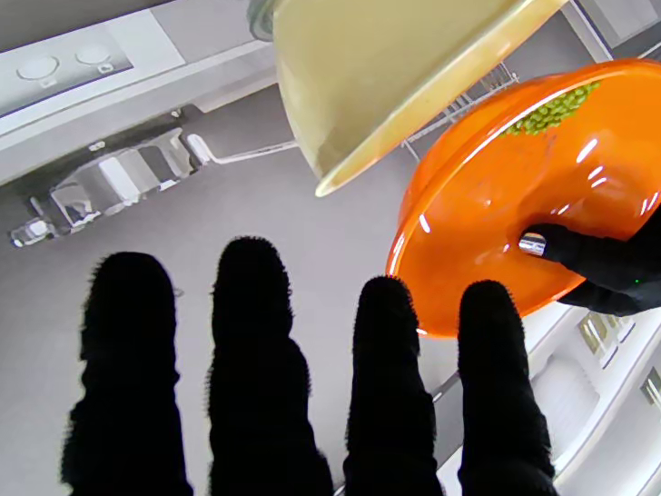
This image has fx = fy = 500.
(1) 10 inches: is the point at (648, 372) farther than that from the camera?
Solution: yes
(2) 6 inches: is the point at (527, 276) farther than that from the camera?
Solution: yes
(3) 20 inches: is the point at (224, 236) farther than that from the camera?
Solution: no
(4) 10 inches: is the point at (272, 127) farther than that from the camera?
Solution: yes
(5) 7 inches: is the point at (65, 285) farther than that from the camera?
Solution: yes
